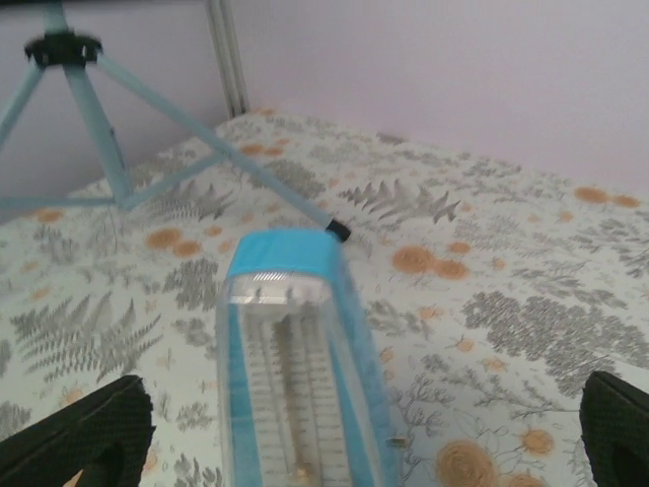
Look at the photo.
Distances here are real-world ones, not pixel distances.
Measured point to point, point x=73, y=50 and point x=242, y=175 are 257mm apart.
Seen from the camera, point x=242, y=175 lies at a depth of 638mm.
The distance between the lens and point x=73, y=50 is 424mm.
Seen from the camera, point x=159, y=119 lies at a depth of 757mm.
